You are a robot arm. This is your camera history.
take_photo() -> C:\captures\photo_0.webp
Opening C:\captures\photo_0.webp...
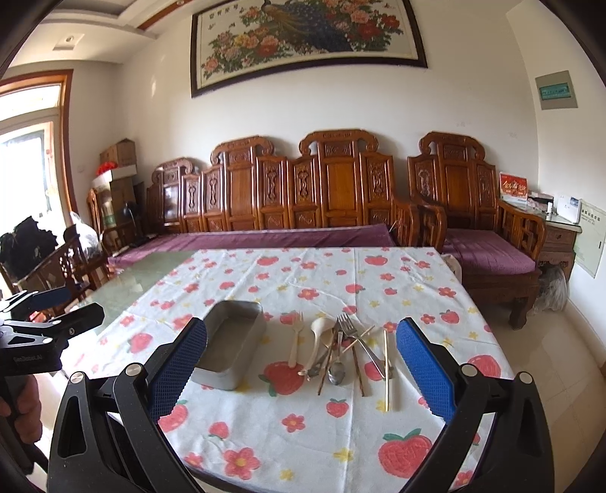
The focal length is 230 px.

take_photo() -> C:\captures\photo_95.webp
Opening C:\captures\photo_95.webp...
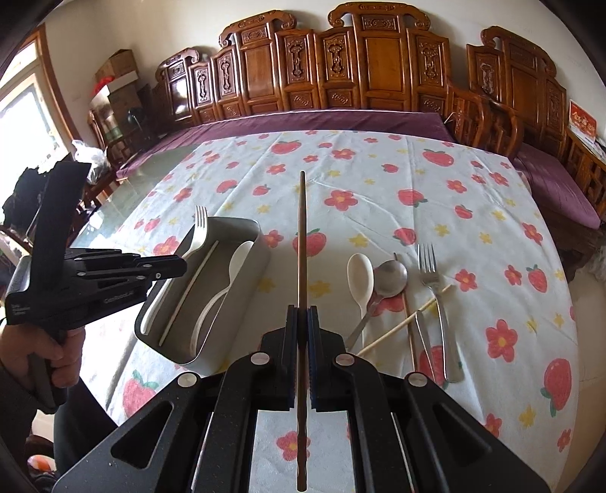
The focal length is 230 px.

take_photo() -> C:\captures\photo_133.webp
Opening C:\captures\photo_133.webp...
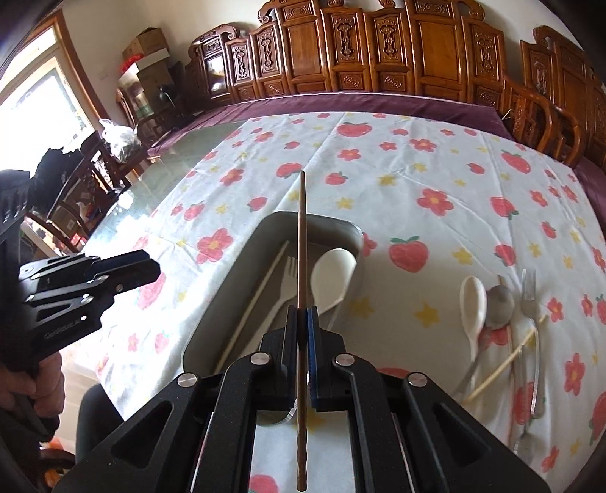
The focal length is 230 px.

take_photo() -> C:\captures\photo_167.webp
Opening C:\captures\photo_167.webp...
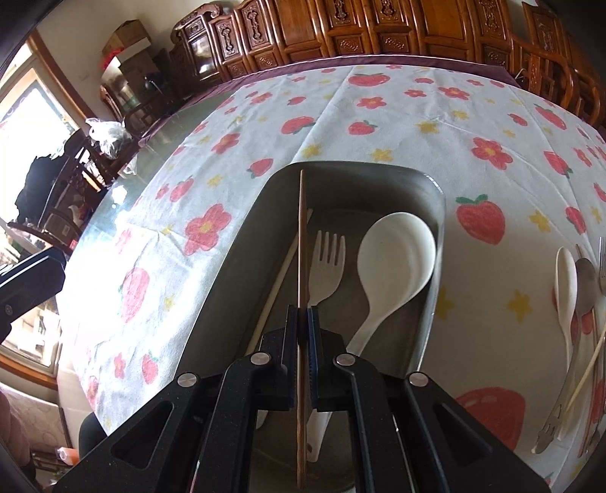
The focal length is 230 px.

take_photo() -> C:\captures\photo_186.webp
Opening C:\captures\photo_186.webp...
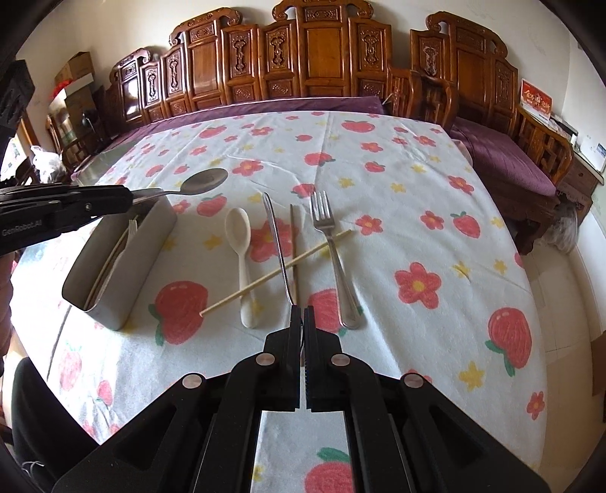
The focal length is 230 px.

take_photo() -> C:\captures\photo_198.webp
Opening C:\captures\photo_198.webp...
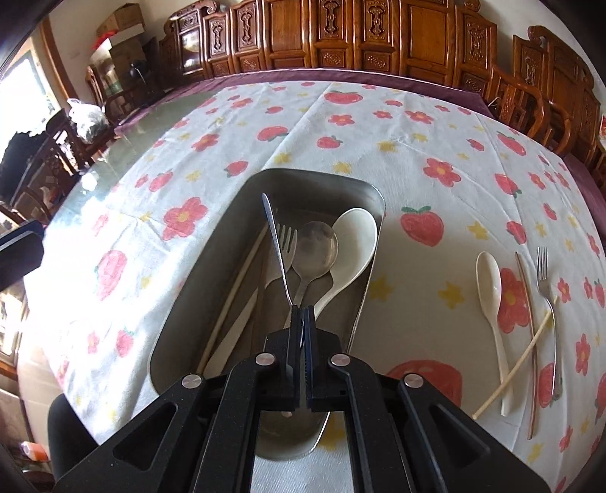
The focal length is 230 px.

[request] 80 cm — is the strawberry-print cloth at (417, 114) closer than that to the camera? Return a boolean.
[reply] True
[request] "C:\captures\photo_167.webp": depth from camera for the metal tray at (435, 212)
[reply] Around 12.5 cm.
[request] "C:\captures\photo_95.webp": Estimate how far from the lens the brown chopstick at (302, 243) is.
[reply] Around 16.0 cm.
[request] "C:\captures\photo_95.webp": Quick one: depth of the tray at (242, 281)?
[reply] Around 27.2 cm.
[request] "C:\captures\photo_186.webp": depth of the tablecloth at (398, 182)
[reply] Around 33.9 cm.
